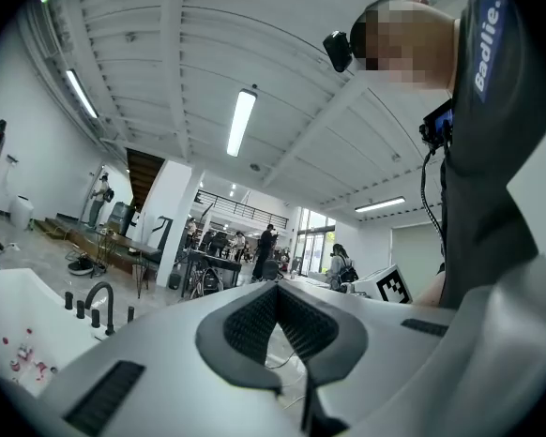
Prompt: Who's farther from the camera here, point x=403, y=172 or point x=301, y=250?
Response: point x=301, y=250

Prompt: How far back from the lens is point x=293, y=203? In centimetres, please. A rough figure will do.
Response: 380 cm

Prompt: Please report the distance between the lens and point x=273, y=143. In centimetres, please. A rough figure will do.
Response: 223 cm

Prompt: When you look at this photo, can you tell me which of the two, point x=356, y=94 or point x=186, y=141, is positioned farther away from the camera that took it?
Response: point x=186, y=141

